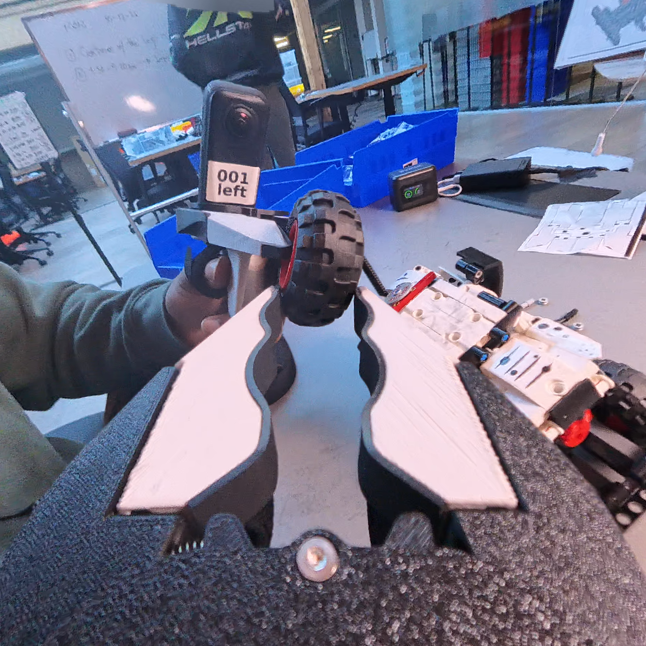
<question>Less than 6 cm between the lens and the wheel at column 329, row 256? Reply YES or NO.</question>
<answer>NO</answer>
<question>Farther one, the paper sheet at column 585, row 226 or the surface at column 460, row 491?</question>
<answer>paper sheet at column 585, row 226</answer>
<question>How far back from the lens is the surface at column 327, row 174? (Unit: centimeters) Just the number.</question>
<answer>58.6</answer>
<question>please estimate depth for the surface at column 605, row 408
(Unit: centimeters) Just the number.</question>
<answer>19.9</answer>
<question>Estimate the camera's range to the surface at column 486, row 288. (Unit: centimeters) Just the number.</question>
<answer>22.5</answer>
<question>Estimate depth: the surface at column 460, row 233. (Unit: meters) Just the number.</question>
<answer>0.509</answer>
